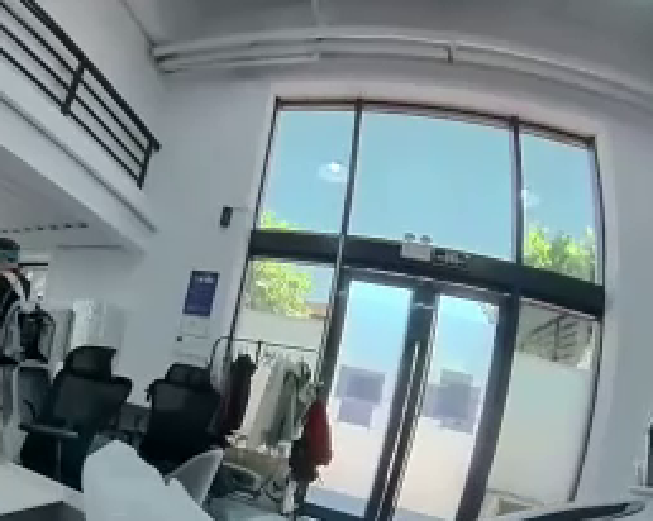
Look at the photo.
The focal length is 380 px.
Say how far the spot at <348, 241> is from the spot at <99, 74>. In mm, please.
About 2783 millimetres

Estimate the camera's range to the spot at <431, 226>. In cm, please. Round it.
About 410 centimetres

